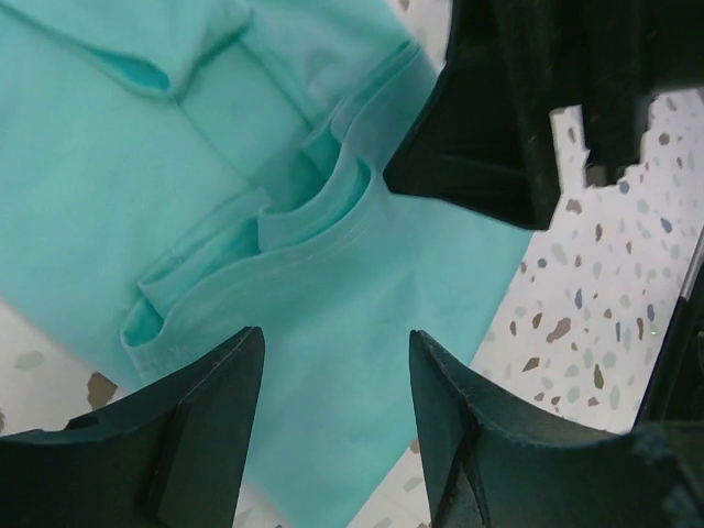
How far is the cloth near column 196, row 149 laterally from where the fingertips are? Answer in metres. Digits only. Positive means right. -0.067
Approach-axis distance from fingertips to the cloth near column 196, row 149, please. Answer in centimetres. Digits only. 9.3
